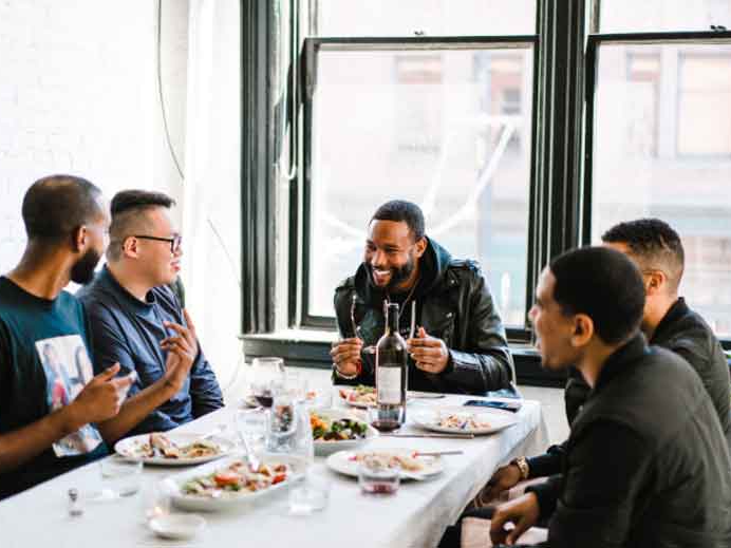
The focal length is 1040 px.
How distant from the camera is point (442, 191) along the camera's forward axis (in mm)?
4296

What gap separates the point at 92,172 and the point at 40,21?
0.61 meters

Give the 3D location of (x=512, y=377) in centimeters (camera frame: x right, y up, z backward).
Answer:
(47, -33, -331)

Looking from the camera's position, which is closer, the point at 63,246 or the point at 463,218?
the point at 63,246

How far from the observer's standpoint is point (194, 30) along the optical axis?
14.1 feet

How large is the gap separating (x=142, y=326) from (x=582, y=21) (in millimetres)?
2130

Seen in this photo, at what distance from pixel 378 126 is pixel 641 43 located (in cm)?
111

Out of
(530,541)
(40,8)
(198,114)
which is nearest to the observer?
(530,541)

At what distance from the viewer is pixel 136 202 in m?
2.92

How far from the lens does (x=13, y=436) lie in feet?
6.87

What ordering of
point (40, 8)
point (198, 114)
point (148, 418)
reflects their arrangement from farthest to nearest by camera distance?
1. point (198, 114)
2. point (40, 8)
3. point (148, 418)

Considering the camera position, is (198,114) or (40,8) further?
(198,114)

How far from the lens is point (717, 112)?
396 cm

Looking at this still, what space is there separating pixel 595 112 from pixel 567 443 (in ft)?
8.31

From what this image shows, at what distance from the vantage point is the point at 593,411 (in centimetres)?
168

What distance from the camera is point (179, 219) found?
4.41m

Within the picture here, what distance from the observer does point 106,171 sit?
4.06 metres

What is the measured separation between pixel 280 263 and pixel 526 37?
4.56 ft

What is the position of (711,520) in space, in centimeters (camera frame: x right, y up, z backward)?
(57, -40, -171)

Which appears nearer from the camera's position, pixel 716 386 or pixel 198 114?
pixel 716 386

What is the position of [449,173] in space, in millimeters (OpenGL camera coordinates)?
(347, 415, -4281)

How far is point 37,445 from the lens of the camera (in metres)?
2.12

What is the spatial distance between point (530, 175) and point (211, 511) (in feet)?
8.47
